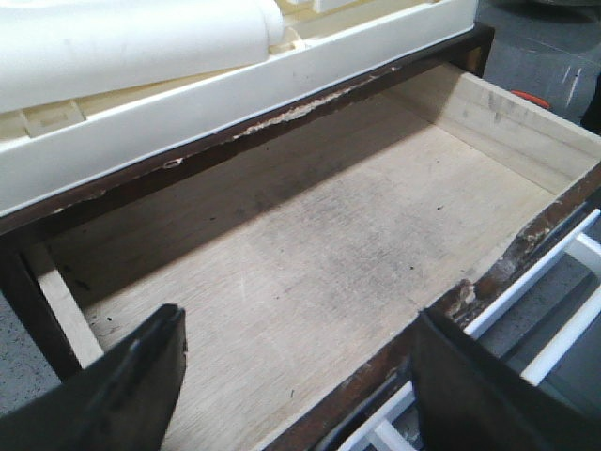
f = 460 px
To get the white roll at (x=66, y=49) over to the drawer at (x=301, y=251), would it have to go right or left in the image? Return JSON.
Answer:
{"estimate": "right"}
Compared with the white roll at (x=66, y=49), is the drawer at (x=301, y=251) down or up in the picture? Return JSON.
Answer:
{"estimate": "down"}
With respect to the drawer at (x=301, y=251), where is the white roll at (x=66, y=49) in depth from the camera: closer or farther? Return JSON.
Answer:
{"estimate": "closer"}
